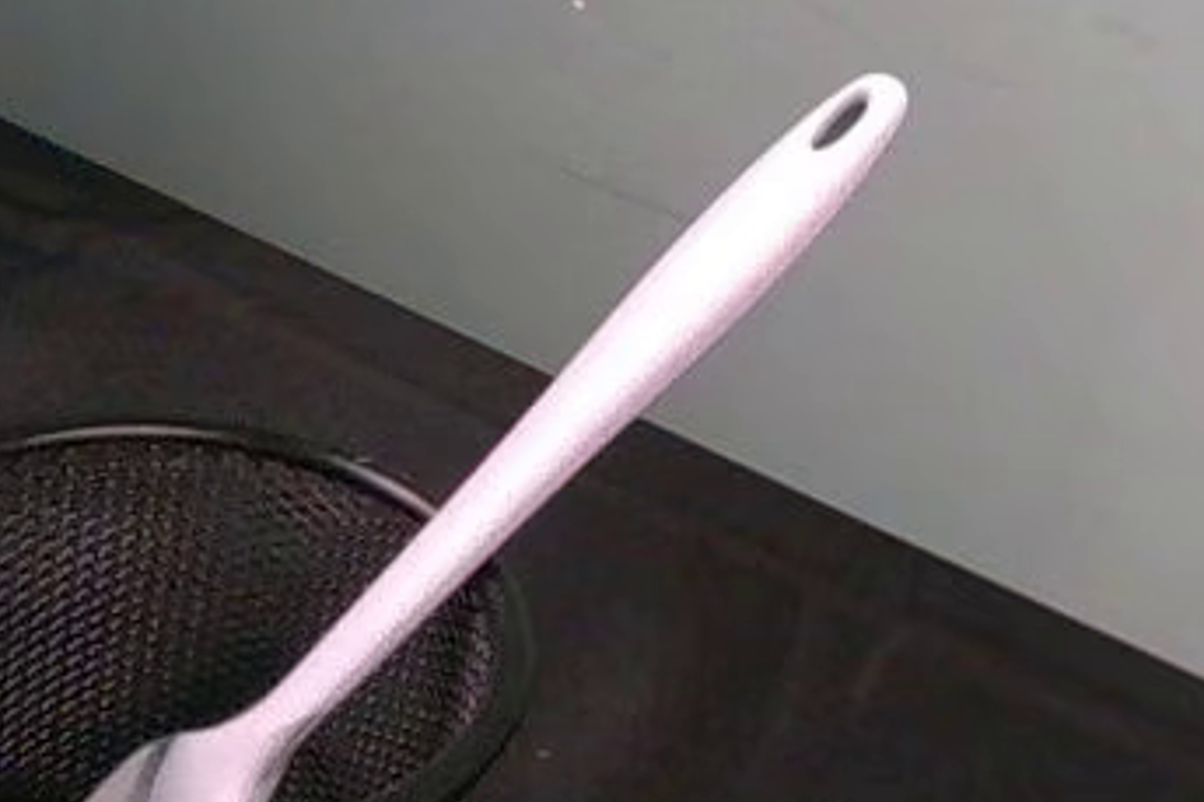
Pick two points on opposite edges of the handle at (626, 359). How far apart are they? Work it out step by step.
True span: about 13.0 cm
Edges: (245, 742), (901, 85)
Span in the image = sqrt((901 - 245)^2 + (742 - 85)^2) = 928 px
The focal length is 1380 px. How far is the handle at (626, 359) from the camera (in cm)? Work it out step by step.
Distance = focal length * true span / span in the image = 1380 * 13.0 / 928 = 19.3 cm
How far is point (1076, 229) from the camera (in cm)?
69.1
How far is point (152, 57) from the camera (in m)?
0.82
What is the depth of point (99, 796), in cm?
21.1
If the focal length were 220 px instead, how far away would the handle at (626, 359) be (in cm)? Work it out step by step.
Distance = focal length * true span / span in the image = 220 * 13.0 / 928 = 3.1 cm
